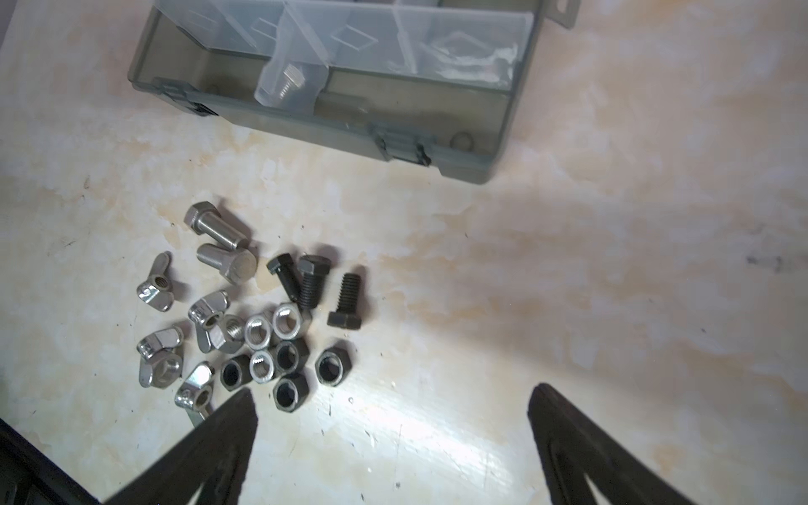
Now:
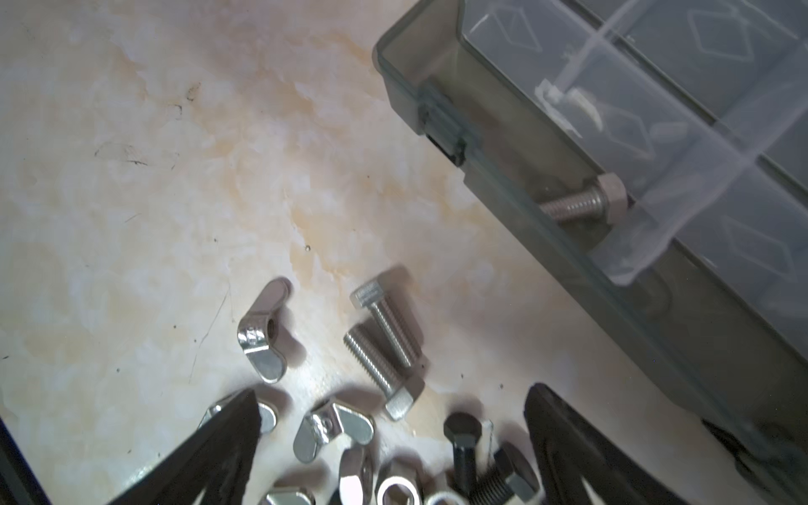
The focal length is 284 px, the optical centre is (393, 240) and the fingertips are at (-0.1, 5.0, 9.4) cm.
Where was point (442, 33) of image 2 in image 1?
[191, 52]
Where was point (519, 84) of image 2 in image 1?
[243, 50]
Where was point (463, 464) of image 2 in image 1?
[285, 281]
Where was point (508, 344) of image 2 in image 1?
[297, 198]
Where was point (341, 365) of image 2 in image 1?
[212, 280]
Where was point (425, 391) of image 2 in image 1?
[261, 260]
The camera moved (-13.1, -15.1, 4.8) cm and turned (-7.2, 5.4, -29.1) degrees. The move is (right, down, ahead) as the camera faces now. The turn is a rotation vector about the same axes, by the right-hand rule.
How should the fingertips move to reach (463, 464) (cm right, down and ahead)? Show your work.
Same point in image 1: (285, 281)
Lens distortion: small
With the camera's turn undone = (285, 281) rotated by (7.2, -5.4, 29.1) degrees = (256, 181)
Parallax in y = 181 − 464 = -283 px
Pixels from centre = 181 − 240 = -59 px
Depth = (focal length × move down − pixels from centre × move ahead) / parallax = (284 × (-15.1) − (-59) × 4.8) / (-283) = (-4288.4 − (-283.2)) / (-283) = -4005.2 / (-283) = 14.2 cm
Right of the camera ≈ 3.5 cm
Down from the camera ≈ 10.5 cm
Offset = (right, down, depth) − fingertips = (3.5, 10.5, 14.2) − (-0.1, 5.0, 9.4) = (3.6, 5.5, 4.8) cm
Would closing now pinch that exact spot? no
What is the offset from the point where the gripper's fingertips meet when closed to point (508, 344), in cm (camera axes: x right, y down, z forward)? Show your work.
Same point in image 1: (297, 198)
Lens distortion: small
With the camera's turn undone = (297, 198) rotated by (7.2, -5.4, 29.1) degrees = (308, 108)
Parallax in y = 108 − 344 = -236 px
Pixels from centre = 108 − 240 = -132 px
Depth = (focal length × move down − pixels from centre × move ahead) / parallax = (284 × (-15.1) − (-132) × 4.8) / (-236) = (-4288.4 − (-633.6)) / (-236) = -3654.8 / (-236) = 15.5 cm
Right of the camera ≈ 6.3 cm
Down from the camera ≈ 5.3 cm
Offset = (right, down, depth) − fingertips = (6.3, 5.3, 15.5) − (-0.1, 5.0, 9.4) = (6.4, 0.3, 6.1) cm
Would closing now pinch that exact spot? no
